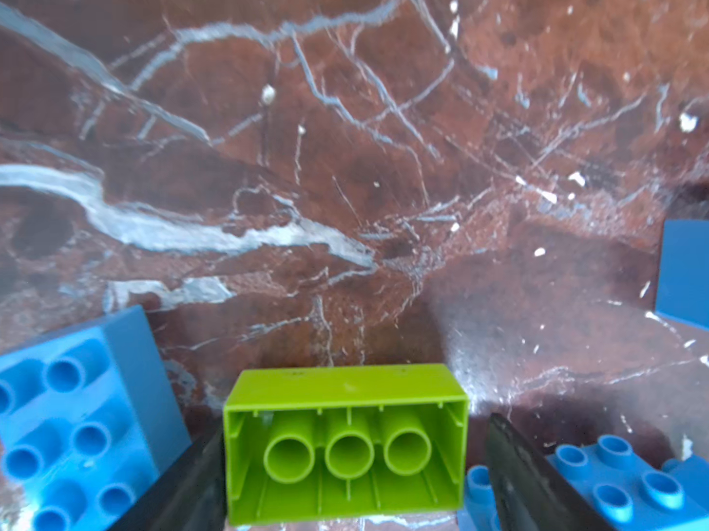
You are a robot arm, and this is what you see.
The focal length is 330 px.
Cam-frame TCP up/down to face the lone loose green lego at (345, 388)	Up
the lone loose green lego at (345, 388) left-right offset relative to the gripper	0.3 cm left
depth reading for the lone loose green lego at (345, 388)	9.0 cm
